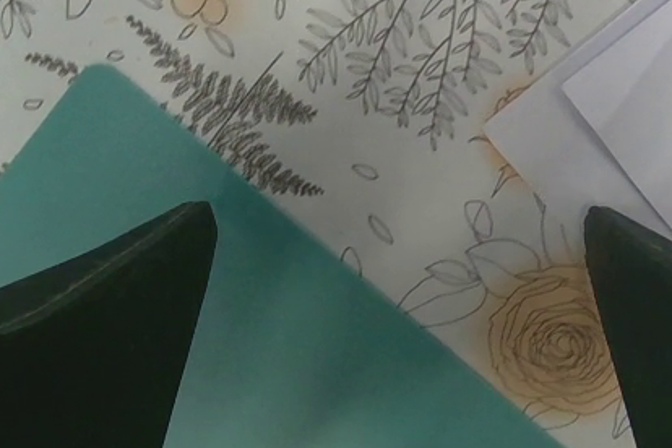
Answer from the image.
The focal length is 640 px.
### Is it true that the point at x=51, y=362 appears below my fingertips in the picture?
yes

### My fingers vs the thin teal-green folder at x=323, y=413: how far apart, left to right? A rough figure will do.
2 cm to the left

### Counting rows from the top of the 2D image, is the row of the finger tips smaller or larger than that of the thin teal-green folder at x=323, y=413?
smaller

